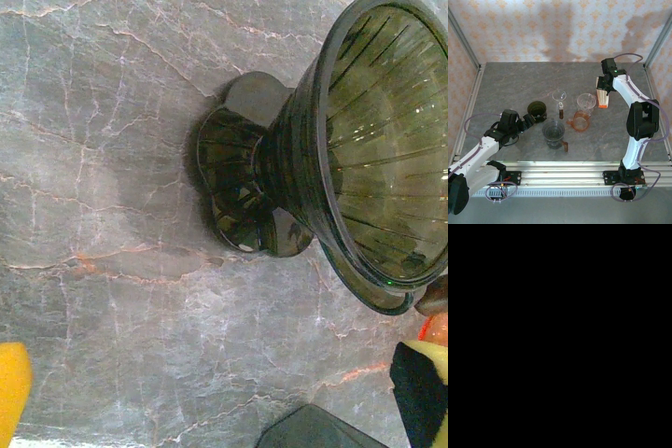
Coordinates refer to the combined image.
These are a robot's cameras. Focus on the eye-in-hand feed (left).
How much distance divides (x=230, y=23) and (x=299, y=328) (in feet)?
0.57

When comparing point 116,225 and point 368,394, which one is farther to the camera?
point 368,394

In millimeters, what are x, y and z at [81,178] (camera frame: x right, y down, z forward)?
(-58, -18, 146)

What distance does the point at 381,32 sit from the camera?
0.14 meters

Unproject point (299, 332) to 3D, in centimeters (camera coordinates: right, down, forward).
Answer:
(4.5, 6.5, 22.2)

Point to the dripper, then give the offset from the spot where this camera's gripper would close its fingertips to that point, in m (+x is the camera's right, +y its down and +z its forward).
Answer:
(377,149), offset (0.078, -0.071, 0.087)

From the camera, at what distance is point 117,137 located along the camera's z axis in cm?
15.5

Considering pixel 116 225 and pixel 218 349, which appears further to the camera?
pixel 218 349

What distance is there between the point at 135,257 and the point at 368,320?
0.600 feet

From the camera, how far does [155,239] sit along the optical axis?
16.6 centimetres

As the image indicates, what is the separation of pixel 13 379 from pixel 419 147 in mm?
180

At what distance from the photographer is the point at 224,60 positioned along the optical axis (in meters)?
0.19

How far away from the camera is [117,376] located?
0.16m

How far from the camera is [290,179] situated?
0.13 meters

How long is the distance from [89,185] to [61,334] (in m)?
0.06

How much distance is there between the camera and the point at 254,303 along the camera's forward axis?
0.659 ft

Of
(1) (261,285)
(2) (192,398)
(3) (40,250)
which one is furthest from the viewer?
(1) (261,285)

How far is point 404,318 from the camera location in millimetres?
291
